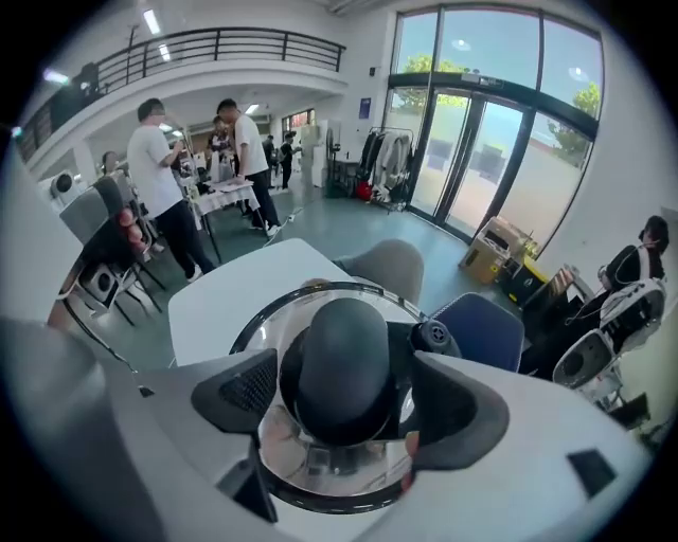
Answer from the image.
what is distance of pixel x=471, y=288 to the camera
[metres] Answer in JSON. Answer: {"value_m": 2.00}
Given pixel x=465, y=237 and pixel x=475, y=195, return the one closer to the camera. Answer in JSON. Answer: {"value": "pixel x=475, y=195"}
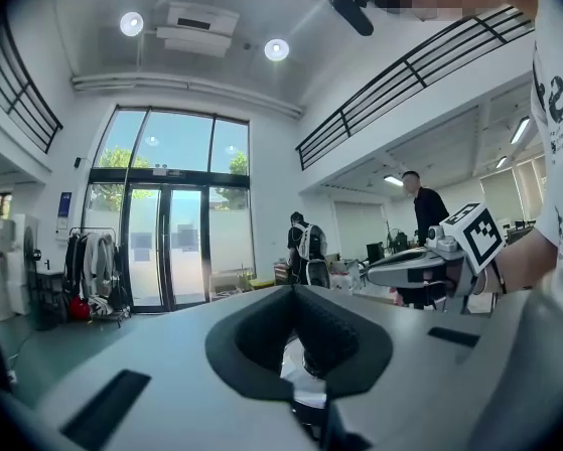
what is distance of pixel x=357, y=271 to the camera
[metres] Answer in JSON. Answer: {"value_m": 4.39}
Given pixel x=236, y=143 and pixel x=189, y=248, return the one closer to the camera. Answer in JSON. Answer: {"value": "pixel x=189, y=248"}
